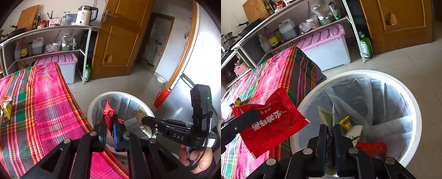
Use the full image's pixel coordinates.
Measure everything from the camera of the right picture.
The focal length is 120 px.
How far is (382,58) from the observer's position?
997 millimetres

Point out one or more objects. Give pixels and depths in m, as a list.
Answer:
- white bin (415, 123): 0.142 m
- yellow wrapper (346, 122): 0.343 m

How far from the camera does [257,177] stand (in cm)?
4.3

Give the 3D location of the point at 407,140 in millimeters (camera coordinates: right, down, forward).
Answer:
(125, 80, 152)

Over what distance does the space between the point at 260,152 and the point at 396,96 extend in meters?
0.255

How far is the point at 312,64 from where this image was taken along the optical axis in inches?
21.43

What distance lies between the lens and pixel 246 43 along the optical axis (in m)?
0.920

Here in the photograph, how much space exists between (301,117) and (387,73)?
0.870m

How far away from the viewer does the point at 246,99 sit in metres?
0.322

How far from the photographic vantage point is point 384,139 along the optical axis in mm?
251

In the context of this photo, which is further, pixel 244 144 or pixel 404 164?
pixel 244 144

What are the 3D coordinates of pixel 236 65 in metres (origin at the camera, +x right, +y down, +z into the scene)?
(-1.052, -0.292, 0.985)

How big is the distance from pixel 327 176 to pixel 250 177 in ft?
0.470

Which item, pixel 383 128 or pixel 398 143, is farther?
pixel 383 128

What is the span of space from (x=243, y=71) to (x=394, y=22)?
155.6 centimetres

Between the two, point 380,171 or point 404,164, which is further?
point 404,164

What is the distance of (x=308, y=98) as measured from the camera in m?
0.263

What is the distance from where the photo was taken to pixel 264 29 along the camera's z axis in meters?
1.019
